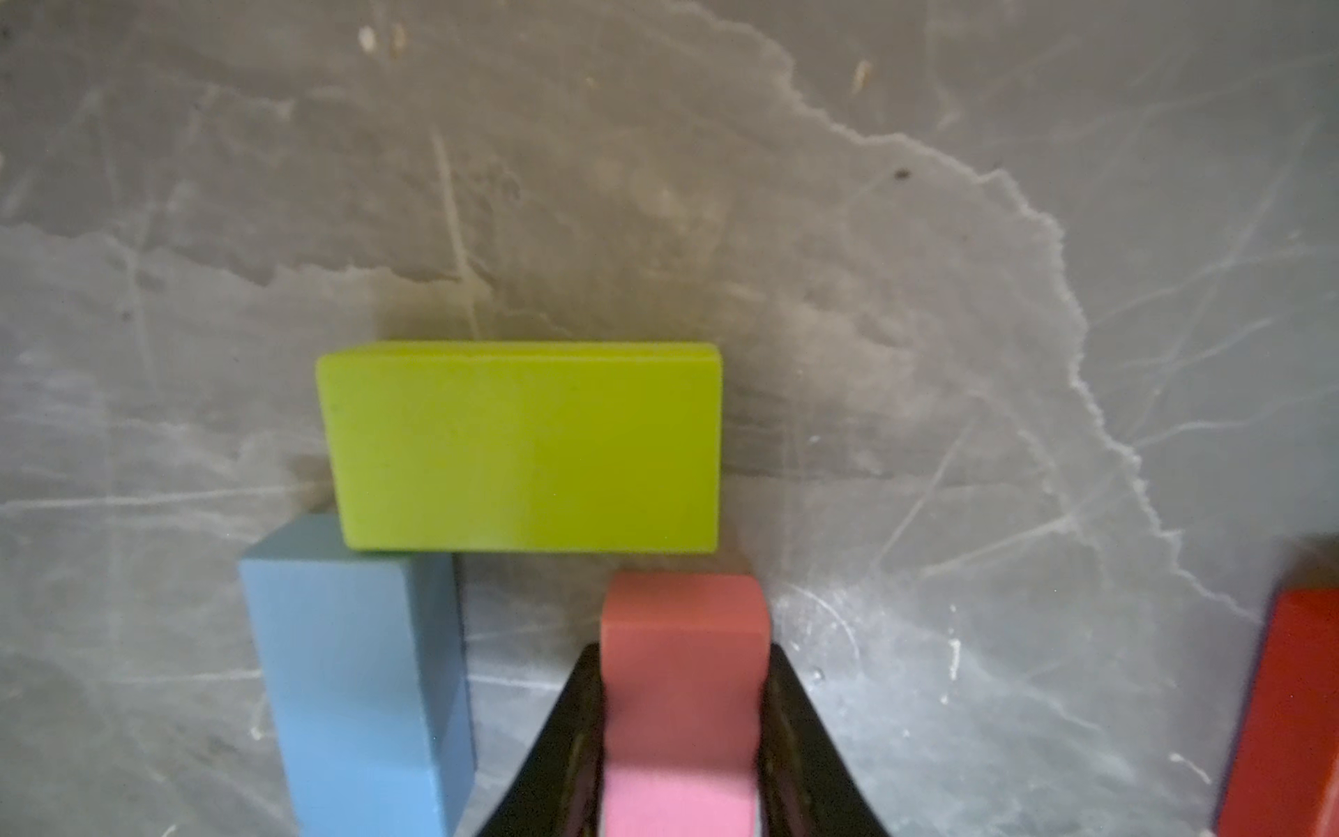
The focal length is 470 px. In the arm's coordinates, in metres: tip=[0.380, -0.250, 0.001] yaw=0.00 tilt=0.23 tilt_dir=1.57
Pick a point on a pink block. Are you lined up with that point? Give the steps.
Pink block: pixel (681, 787)
Where the gripper would land: (673, 670)
Offset right in the image ≈ 0.001 m
Offset up in the image ≈ -0.010 m
Image right, in the arm's axes = (cos(yaw), sin(yaw)) = (cos(0.00), sin(0.00)) = (1.000, 0.000)
Image up, in the arm's axes = (-sin(yaw), cos(yaw)) = (0.000, 1.000)
Move = offset right × image right + offset up × image up = 0.001 × (1.000, 0.000) + (-0.010) × (0.000, 1.000) = (0.001, -0.010) m
Goal = tip + move = (0.380, -0.250) + (0.001, -0.010) = (0.381, -0.260) m
Distance to move = √(0.001² + (-0.010)²) = 0.010 m
Lined up (within 0.02 m)? 0.010 < 0.02, so yes
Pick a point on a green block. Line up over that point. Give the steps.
Green block: pixel (522, 445)
Where the gripper would land: (673, 670)
Offset right in the image ≈ -0.024 m
Offset up in the image ≈ 0.049 m
Image right, in the arm's axes = (cos(yaw), sin(yaw)) = (cos(0.00), sin(0.00)) = (1.000, 0.000)
Image up, in the arm's axes = (-sin(yaw), cos(yaw)) = (0.000, 1.000)
Move = offset right × image right + offset up × image up = -0.024 × (1.000, 0.000) + 0.049 × (0.000, 1.000) = (-0.024, 0.049) m
Goal = tip + move = (0.380, -0.250) + (-0.024, 0.049) = (0.356, -0.201) m
Distance to move = √((-0.024)² + 0.049²) = 0.055 m
Already lined up (within 0.02 m)? 0.055 ≥ 0.02, so no
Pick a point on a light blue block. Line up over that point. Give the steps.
Light blue block: pixel (354, 674)
Where the gripper would land: (673, 670)
Offset right in the image ≈ -0.057 m
Offset up in the image ≈ 0.009 m
Image right, in the arm's axes = (cos(yaw), sin(yaw)) = (cos(0.00), sin(0.00)) = (1.000, 0.000)
Image up, in the arm's axes = (-sin(yaw), cos(yaw)) = (0.000, 1.000)
Move = offset right × image right + offset up × image up = -0.057 × (1.000, 0.000) + 0.009 × (0.000, 1.000) = (-0.057, 0.009) m
Goal = tip + move = (0.380, -0.250) + (-0.057, 0.009) = (0.323, -0.241) m
Distance to move = √((-0.057)² + 0.009²) = 0.058 m
Already lined up (within 0.02 m)? 0.058 ≥ 0.02, so no
